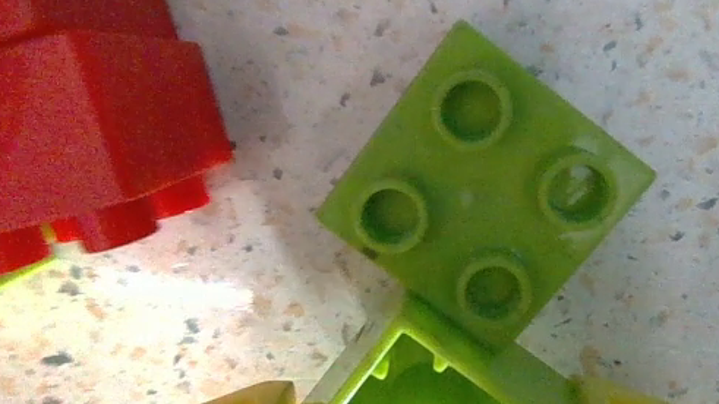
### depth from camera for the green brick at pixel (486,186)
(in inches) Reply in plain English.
Approximately 3 inches.

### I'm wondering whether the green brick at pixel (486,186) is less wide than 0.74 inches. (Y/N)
N

